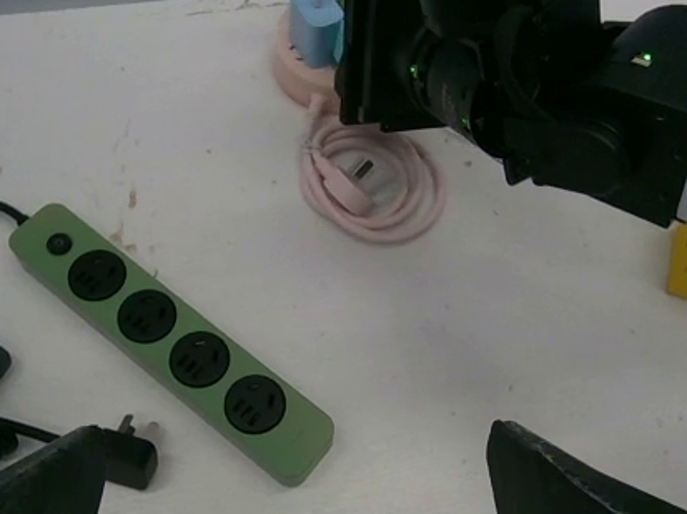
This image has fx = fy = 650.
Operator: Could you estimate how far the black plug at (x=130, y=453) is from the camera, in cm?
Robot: 36.7cm
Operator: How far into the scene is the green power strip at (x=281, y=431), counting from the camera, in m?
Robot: 0.381m
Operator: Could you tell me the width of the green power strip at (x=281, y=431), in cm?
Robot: 4.7cm
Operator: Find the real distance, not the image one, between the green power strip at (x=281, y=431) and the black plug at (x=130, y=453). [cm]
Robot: 8.7cm
